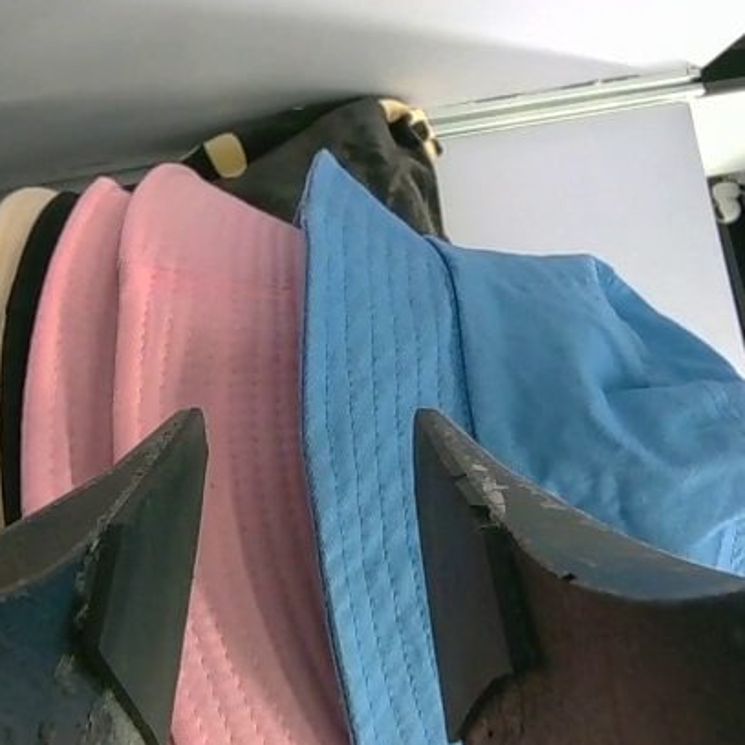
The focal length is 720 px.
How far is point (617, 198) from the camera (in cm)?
85.7
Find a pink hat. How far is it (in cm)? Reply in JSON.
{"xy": [68, 447], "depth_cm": 16.8}
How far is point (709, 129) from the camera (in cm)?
143.3
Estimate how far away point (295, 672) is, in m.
0.169
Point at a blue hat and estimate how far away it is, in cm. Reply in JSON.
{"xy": [592, 394], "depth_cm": 19.2}
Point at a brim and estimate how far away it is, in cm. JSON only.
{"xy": [381, 346], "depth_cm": 19.3}
